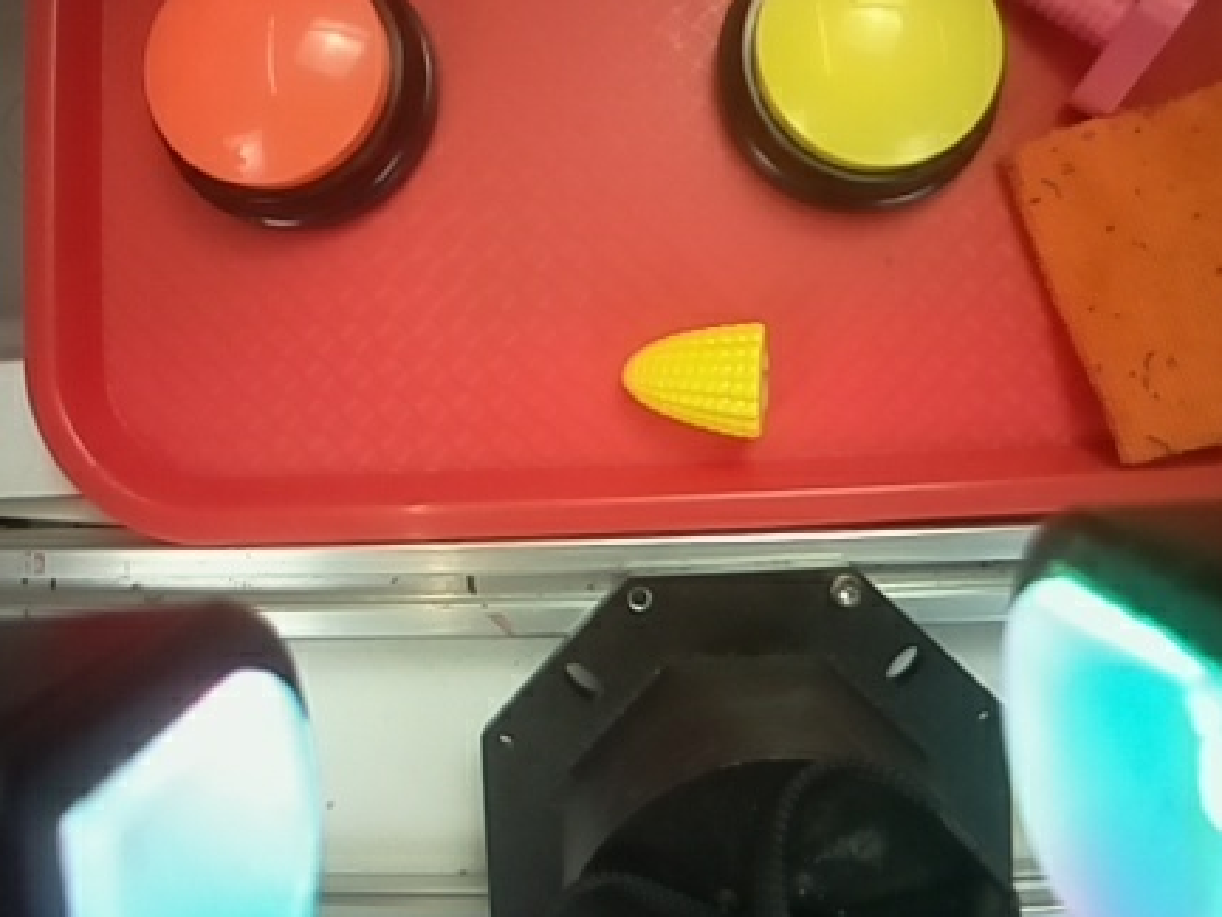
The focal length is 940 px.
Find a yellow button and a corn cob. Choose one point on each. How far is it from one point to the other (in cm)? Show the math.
Yellow button: at (873, 52), depth ≈ 26.1 cm
Corn cob: at (701, 379), depth ≈ 26.8 cm
Difference in the image plane ≈ 10.4 cm
Depth difference = 26.8 - 26.1 = 0.7 cm
Straight-line distance = √(difference in the image plane² + depth difference²) = √(10.4² + 0.7²) = 10.4 cm
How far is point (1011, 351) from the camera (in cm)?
29.3
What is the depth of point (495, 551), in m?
0.273
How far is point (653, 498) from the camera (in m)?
0.273
